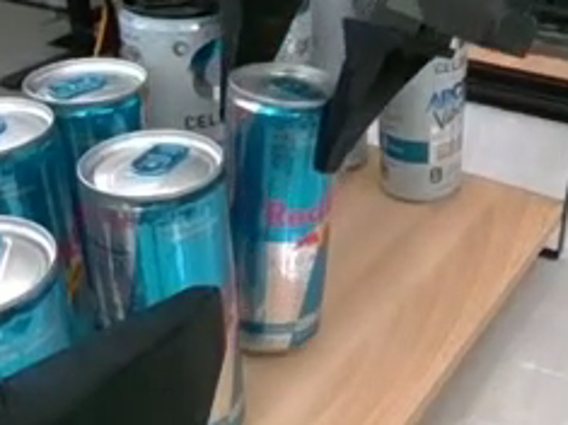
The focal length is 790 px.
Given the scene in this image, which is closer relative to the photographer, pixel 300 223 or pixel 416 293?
pixel 300 223

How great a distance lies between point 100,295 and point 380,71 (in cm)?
14.0

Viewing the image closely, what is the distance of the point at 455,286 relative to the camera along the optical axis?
446mm

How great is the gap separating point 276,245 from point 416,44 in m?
0.110

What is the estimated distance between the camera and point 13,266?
0.248m

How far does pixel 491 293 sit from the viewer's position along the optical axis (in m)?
0.439

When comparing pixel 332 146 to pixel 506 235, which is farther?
pixel 506 235

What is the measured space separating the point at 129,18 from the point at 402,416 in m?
0.228

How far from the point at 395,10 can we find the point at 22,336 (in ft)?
0.564

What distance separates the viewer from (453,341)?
0.407 metres

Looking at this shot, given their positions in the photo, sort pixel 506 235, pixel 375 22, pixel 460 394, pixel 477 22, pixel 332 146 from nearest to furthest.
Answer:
1. pixel 477 22
2. pixel 375 22
3. pixel 332 146
4. pixel 460 394
5. pixel 506 235

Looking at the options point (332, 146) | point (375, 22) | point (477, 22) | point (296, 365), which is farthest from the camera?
point (296, 365)

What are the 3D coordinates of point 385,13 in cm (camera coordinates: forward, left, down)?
(30.1, -4.0, -7.8)

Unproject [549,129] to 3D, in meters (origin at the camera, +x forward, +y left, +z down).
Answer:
(0.714, -0.253, -0.079)

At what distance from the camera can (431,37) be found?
0.309 m

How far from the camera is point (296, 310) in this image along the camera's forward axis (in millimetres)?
382

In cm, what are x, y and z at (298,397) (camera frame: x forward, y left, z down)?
(37.9, -0.8, 8.7)

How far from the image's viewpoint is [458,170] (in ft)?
1.693

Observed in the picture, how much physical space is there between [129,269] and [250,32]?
12.9 cm

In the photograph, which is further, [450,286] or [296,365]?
[450,286]

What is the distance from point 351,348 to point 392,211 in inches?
5.26

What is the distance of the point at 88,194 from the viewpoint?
29.2 centimetres

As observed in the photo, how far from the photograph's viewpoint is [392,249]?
0.478 metres
